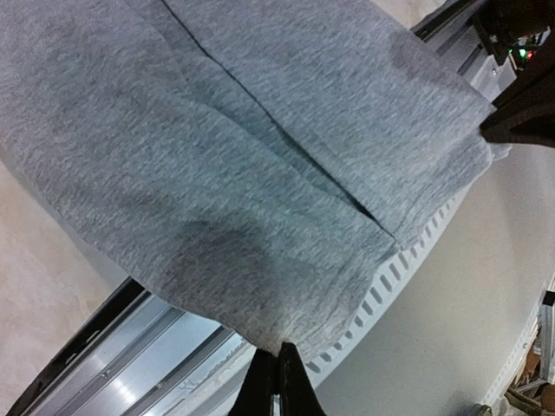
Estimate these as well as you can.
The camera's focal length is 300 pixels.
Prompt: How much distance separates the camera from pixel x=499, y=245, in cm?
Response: 26.5cm

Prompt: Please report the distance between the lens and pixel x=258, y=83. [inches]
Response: 5.5in

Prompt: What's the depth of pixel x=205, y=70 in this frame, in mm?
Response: 135mm

